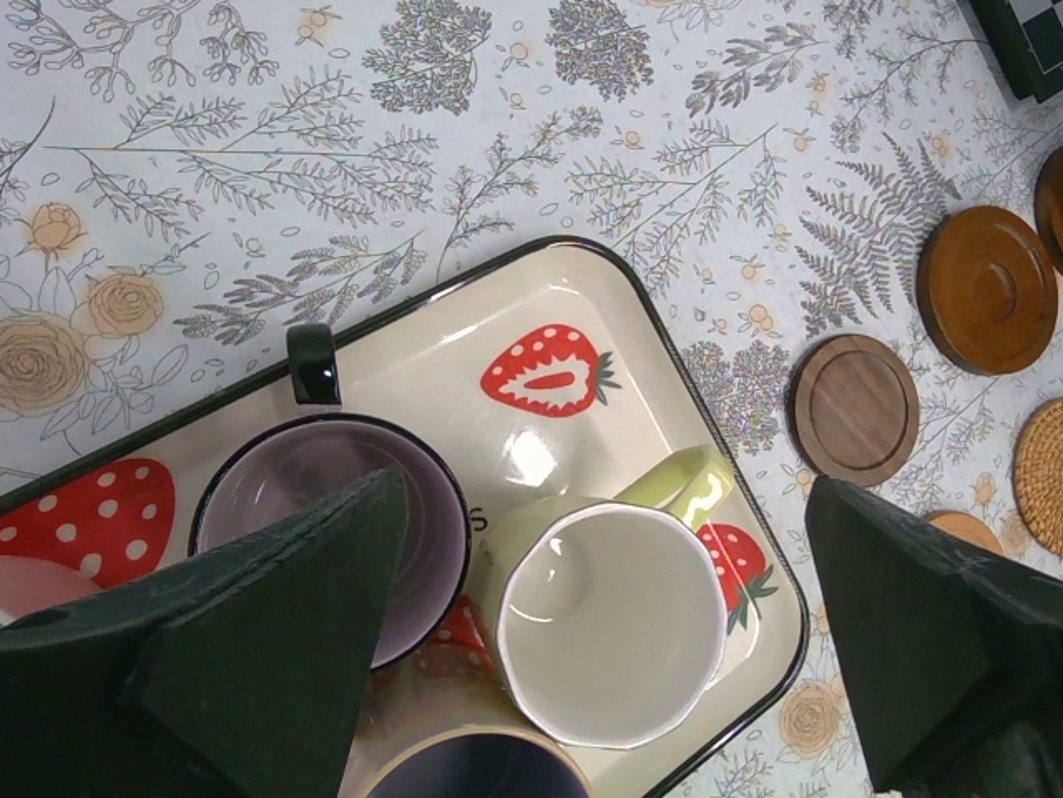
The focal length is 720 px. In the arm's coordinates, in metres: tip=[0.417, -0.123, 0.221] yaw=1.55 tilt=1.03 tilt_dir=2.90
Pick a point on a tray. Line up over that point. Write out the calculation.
Tray: pixel (416, 356)
Going straight down, the gripper lands at: (467, 495)
Gap right in the picture ≈ -0.026 m
Gap up in the picture ≈ 0.063 m
Picture right, in the arm's axes = (cos(yaw), sin(yaw)) = (cos(1.55), sin(1.55)) = (0.021, 1.000)
Picture up, in the arm's axes = (-sin(yaw), cos(yaw)) = (-1.000, 0.021)
Move = gap right × picture right + gap up × picture up = -0.026 × (0.021, 1.000) + 0.063 × (-1.000, 0.021) = (-0.064, -0.025) m
New position = tip + move = (0.417, -0.123) + (-0.064, -0.025) = (0.353, -0.148) m
Length of the move = √((-0.064)² + (-0.025)²) = 0.069 m
Lined up before the move (within 0.02 m)? 0.069 ≥ 0.02, so no
